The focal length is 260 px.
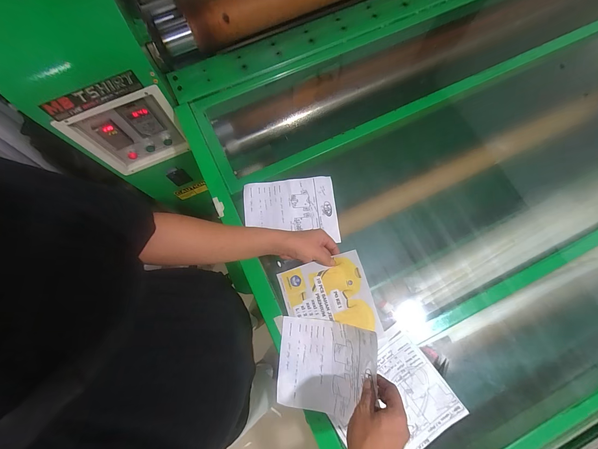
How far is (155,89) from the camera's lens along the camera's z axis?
1.930 ft

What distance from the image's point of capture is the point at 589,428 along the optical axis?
1.624 feet

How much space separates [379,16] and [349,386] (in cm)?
93.5

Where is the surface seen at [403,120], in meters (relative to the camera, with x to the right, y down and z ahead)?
(0.271, -0.271, 0.684)

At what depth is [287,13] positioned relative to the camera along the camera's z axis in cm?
70.7

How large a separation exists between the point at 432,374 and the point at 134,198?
2.453 ft

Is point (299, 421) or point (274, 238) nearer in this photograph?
point (274, 238)

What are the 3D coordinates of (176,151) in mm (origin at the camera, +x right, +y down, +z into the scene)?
(-375, -223, 806)

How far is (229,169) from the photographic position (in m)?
0.63

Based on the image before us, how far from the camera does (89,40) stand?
0.50 m

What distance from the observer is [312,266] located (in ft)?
1.81

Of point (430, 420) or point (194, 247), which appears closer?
point (194, 247)

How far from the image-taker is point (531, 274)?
0.56 metres

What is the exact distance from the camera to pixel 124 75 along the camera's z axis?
0.54 m

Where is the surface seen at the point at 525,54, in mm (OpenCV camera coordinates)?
(605, -453, 701)

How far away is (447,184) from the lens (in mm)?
897

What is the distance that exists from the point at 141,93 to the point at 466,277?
1042 mm

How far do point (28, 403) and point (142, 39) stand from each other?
0.70m

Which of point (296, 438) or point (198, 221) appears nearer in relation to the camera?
point (198, 221)

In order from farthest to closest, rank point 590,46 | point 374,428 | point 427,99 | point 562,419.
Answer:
1. point 590,46
2. point 427,99
3. point 562,419
4. point 374,428

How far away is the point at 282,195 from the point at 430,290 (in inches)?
23.43

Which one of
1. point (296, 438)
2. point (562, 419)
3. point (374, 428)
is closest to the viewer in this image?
point (374, 428)

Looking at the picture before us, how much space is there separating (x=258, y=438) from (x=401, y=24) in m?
1.67
